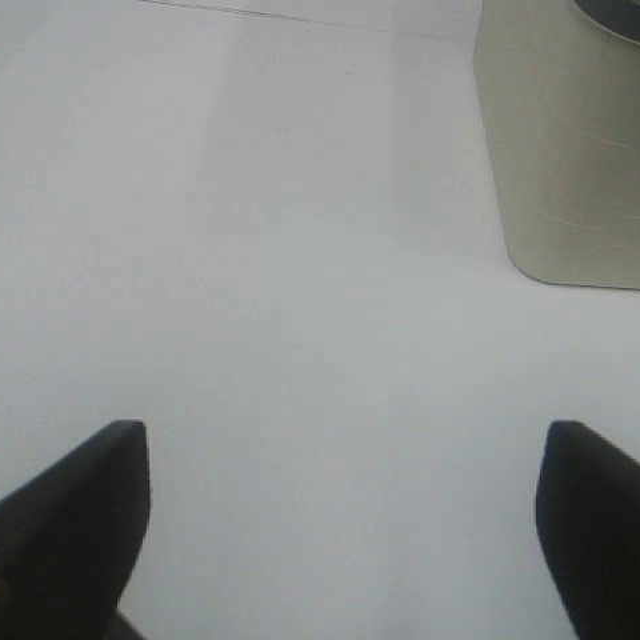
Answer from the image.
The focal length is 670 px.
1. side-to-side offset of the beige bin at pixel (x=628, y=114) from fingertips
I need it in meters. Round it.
0.14m right.
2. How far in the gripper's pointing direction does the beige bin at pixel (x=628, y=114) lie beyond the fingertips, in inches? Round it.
Approximately 9in.
